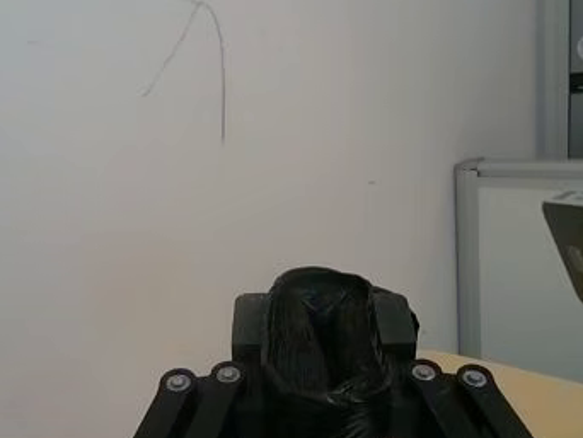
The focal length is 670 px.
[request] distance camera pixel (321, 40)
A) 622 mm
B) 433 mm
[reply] A
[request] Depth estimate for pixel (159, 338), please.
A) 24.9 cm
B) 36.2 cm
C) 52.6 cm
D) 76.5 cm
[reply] C
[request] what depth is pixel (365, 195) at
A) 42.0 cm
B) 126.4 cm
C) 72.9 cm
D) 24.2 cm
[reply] C
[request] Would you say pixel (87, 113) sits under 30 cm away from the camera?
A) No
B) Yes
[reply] A
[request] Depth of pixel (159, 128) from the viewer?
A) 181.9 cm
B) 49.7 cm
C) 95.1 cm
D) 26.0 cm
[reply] B
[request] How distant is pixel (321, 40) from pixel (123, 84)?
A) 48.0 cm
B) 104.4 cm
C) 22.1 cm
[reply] C
